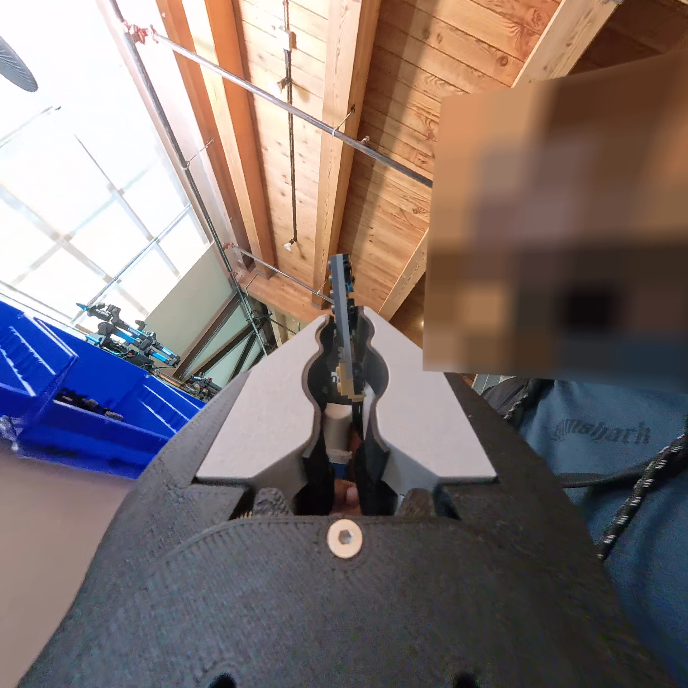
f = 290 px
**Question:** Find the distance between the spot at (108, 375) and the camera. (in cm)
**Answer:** 58.9 cm

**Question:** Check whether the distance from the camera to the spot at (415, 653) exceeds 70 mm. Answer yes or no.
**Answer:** no

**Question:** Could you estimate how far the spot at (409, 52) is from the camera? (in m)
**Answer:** 2.018 m

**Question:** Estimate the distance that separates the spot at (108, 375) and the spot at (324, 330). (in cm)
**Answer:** 67.0 cm

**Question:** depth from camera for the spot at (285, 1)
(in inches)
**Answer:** 80.9 in

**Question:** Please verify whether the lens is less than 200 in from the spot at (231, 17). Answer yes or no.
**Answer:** yes

